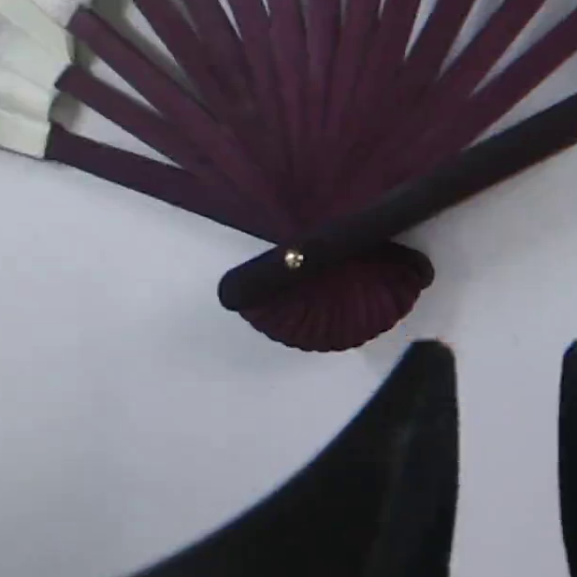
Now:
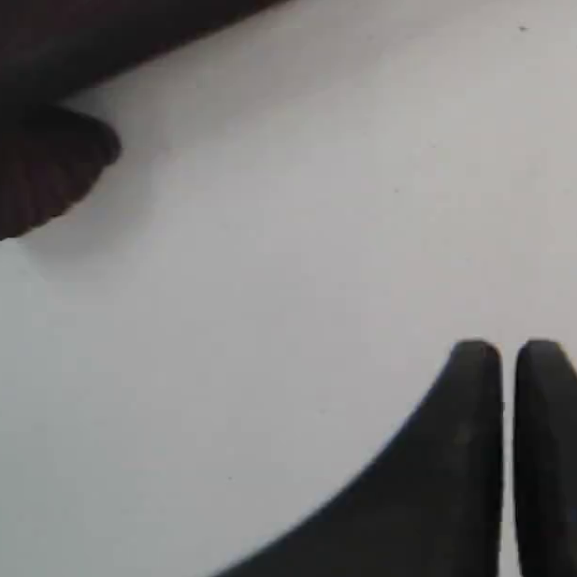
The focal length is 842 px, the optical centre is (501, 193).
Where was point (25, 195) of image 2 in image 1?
[363, 314]
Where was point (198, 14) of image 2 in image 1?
[490, 166]
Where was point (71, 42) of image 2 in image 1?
[397, 193]
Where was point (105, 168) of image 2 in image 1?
[422, 291]
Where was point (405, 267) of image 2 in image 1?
out of view
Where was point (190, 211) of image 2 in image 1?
[485, 328]
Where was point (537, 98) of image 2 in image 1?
out of view
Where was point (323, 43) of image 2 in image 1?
out of view
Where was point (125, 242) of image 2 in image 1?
hidden
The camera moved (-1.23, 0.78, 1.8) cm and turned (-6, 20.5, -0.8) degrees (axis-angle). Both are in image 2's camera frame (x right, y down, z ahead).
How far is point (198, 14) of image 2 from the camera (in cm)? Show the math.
Same point in image 1: (490, 166)
Lens distortion: small
With the camera's turn undone = (490, 166) rotated by (6, -20.5, 0.8) degrees = (173, 68)
Parallax in y = 68 - 14 = 54 px
Pixels from centre = 68 - 193 = -125 px
Depth = (focal length × move down - pixels from centre × move ahead) / parallax = (842 × 0.78 - (-125) × 1.8) / 54 = (656.76 - (-225)) / 54 = 881.76 / 54 = 16.3 cm
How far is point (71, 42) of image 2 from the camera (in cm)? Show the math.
Same point in image 1: (397, 193)
Lens distortion: small
With the camera's turn undone = (397, 193) rotated by (6, -20.5, 0.8) degrees = (61, 94)
Parallax in y = 94 - 42 = 52 px
Pixels from centre = 94 - 193 = -99 px
Depth = (focal length × move down - pixels from centre × move ahead) / parallax = (842 × 0.78 - (-99) × 1.8) / 52 = (656.76 - (-178.2)) / 52 = 834.96 / 52 = 16.1 cm
